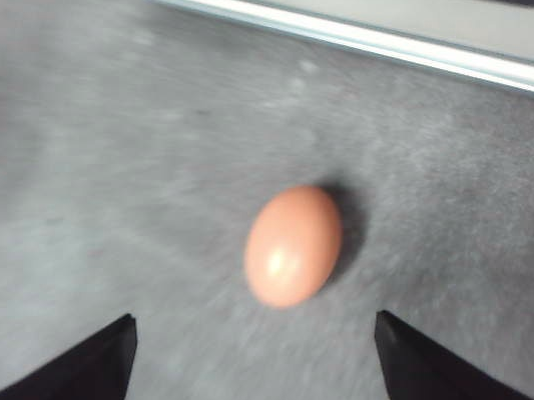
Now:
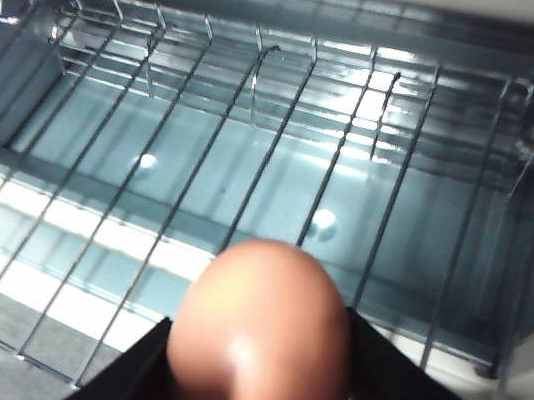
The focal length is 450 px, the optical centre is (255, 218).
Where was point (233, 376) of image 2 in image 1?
moved
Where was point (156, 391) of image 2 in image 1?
on the gripper
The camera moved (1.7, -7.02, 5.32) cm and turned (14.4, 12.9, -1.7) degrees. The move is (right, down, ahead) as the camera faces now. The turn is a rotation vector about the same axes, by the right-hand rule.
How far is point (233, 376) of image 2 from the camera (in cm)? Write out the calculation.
Match in image 1: it moved, so can't triangulate
Estimated depth ~ 8.7 cm
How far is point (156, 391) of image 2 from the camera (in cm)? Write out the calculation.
Match in image 1: it moves with the camera, so can't triangulate
Estimated depth ~ 9.6 cm
